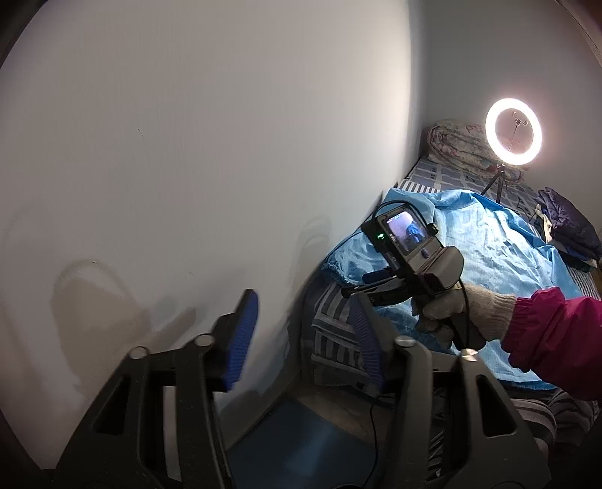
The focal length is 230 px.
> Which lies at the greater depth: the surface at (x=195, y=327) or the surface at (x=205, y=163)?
the surface at (x=195, y=327)
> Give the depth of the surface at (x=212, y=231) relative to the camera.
19.5 cm
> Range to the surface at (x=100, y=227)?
10.6 cm
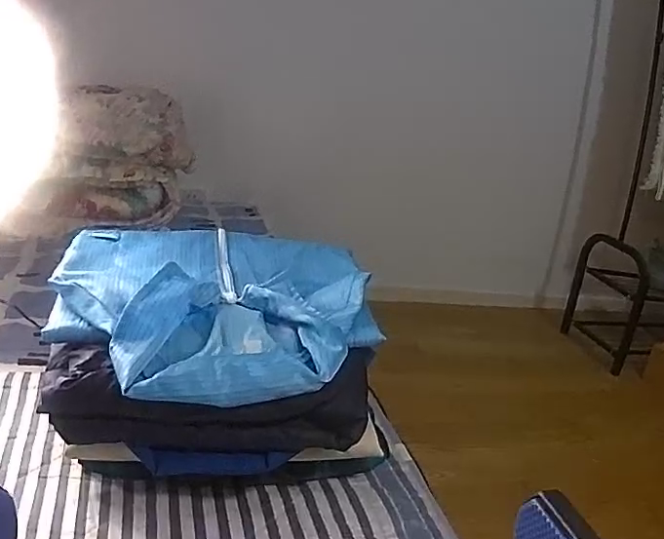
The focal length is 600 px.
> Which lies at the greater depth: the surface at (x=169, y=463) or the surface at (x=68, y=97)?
the surface at (x=68, y=97)
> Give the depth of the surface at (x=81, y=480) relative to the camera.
51.6 cm
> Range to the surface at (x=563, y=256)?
217.3 cm
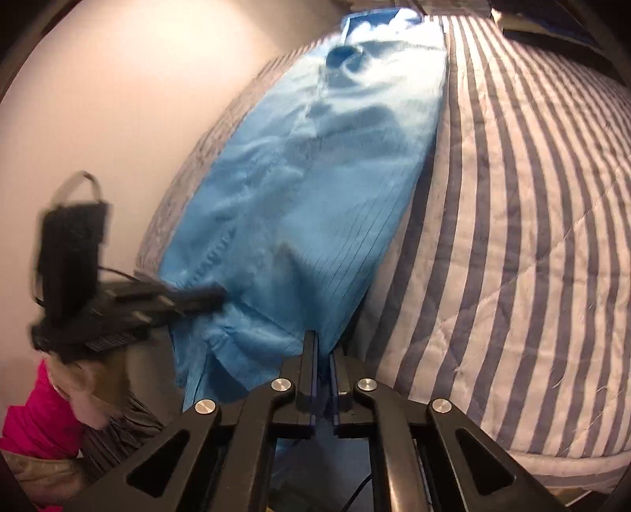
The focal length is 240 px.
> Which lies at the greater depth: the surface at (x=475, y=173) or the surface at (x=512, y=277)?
the surface at (x=475, y=173)
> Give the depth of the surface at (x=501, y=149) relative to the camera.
12.3 cm
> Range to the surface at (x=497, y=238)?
11.4 cm
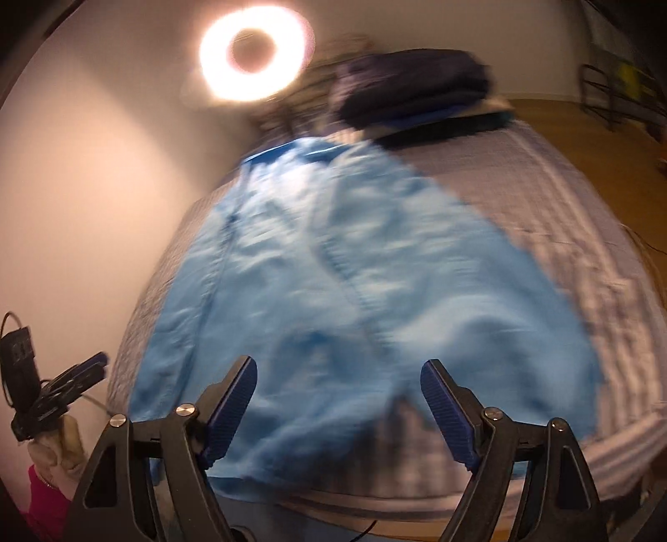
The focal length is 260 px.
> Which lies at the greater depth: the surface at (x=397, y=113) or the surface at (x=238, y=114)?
the surface at (x=238, y=114)
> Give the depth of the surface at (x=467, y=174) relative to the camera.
30.6 cm
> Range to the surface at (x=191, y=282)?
43.7 cm
